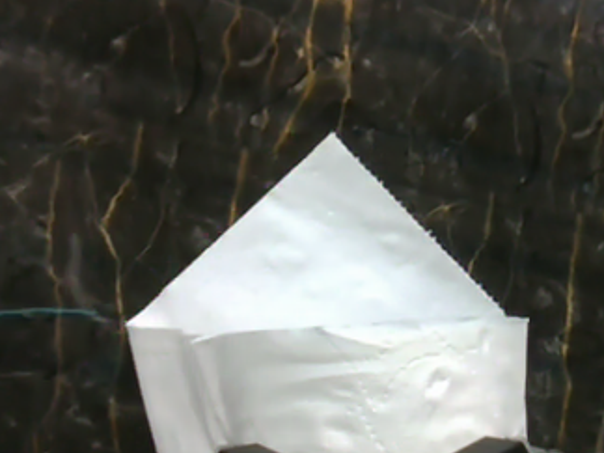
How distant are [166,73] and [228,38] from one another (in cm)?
2.8

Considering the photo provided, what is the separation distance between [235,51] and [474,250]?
0.408ft

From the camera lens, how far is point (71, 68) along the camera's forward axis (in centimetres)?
32.6

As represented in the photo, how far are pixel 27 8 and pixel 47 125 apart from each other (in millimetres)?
45

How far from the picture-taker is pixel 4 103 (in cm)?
32.2

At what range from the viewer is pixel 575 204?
34.6 cm

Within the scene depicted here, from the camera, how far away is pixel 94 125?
0.326 meters

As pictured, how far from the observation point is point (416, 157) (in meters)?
0.340

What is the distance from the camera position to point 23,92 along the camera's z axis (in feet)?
1.061

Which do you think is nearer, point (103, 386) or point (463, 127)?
point (103, 386)

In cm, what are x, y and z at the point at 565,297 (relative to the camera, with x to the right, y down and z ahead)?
(11.0, 3.0, 34.3)

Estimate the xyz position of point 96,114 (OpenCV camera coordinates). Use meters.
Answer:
(-0.077, -0.042, 0.326)

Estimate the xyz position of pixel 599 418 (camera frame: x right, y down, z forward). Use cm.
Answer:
(12.4, 8.0, 34.2)

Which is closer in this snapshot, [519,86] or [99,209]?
[99,209]

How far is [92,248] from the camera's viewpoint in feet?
1.059

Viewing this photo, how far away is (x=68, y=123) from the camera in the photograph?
32.4cm

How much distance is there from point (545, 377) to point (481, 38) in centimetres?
14.4

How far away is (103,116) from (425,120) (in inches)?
4.95

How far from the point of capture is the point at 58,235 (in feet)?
1.055

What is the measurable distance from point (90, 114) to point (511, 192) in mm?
169

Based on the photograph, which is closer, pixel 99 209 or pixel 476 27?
pixel 99 209
